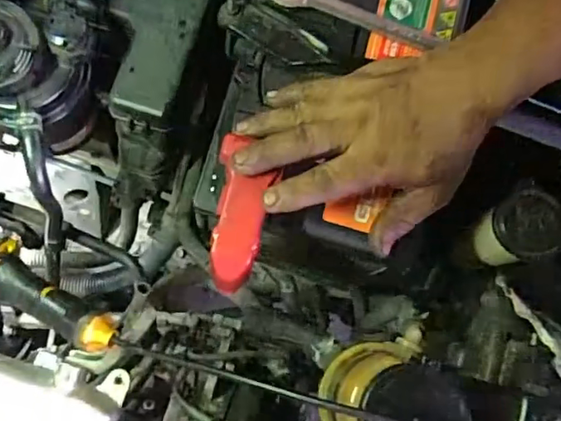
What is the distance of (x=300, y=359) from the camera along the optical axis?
0.63m

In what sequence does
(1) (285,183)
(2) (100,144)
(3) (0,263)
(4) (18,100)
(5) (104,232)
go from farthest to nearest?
(5) (104,232) > (2) (100,144) > (3) (0,263) > (4) (18,100) > (1) (285,183)

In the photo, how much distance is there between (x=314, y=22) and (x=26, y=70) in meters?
0.22

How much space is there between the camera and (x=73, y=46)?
38.3 cm

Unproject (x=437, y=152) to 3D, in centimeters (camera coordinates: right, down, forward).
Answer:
(10.0, -3.7, 36.1)

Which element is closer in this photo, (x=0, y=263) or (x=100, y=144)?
(x=0, y=263)

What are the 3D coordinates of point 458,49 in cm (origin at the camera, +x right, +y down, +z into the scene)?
(11.6, -10.6, 37.1)

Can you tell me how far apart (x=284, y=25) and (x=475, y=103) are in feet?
0.52

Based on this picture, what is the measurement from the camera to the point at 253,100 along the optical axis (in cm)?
42.4

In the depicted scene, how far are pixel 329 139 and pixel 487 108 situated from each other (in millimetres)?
103

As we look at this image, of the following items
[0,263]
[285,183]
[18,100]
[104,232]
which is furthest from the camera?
[104,232]

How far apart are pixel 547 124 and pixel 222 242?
28.6 centimetres

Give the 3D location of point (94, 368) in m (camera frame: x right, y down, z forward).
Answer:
(-0.151, 0.127, 0.439)

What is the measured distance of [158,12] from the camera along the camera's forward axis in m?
0.44

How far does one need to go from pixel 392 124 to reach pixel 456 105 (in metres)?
0.04

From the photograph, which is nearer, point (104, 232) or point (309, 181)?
point (309, 181)

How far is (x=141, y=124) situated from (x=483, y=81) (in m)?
0.26

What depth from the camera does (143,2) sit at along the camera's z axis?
44.0 cm

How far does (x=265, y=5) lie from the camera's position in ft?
1.42

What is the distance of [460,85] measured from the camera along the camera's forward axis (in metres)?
0.37

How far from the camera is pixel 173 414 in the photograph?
0.57 metres

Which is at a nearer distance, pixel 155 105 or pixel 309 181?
pixel 309 181

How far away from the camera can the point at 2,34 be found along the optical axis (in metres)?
0.37
